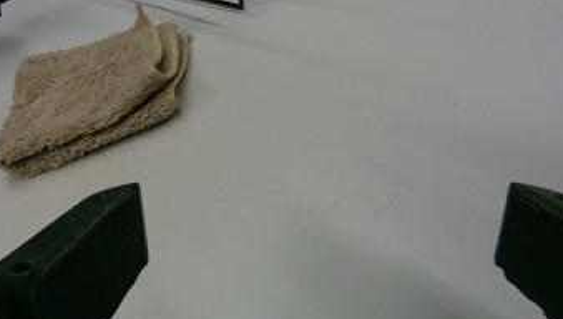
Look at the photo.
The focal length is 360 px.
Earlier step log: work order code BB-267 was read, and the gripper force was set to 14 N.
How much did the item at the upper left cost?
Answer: Can't tell from the photo.
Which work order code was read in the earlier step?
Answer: BB-267
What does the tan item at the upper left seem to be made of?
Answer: Fluffy fabric, like terry cloth.
What's the z-distance of the towel at pixel <92, 95> from the camera? Answer in a sentence.
Answer: The scene depth at the towel at pixel <92, 95> is 25.2 cm.
How far apart are point <293, 250> and the towel at pixel <92, 95> in real space, point to point? Answer in a sentence.
Answer: Measured in 3D, the distance from point <293, 250> to the towel at pixel <92, 95> is 18.8 cm.
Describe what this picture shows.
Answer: A folded tan towel lies on a pale, lightly scuffed surface, with two dark gripper fingers at the lower left and right edges.
